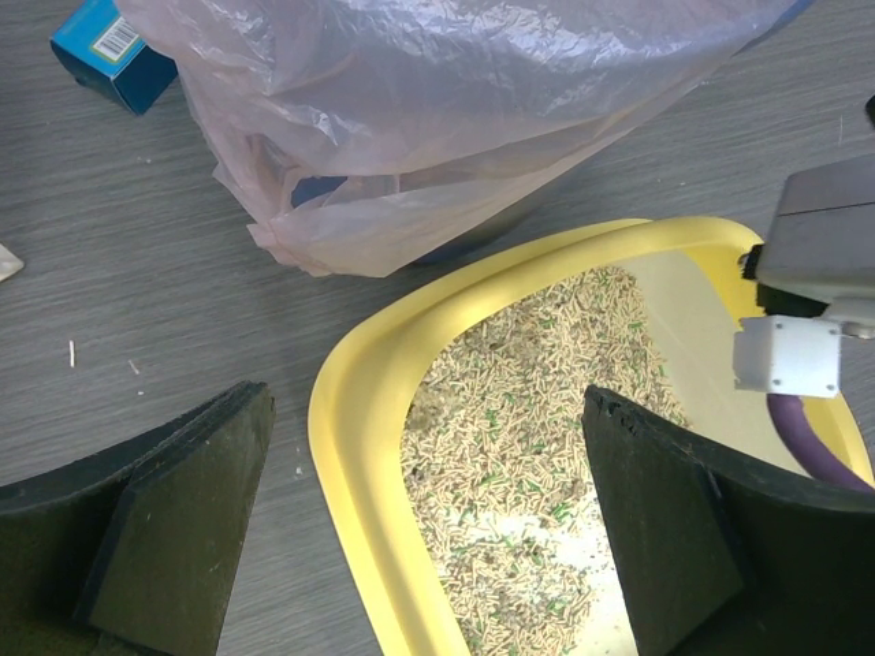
Does the blue carton @ [99, 47] sit on the left-hand side of the gripper in this picture? (yes/no)
yes
Estimate depth: the yellow litter box @ [681, 260]. Measure in cm. Just the number.
34.4
Is the yellow litter box @ [681, 260] to your left, gripper-wise? (yes/no)
no
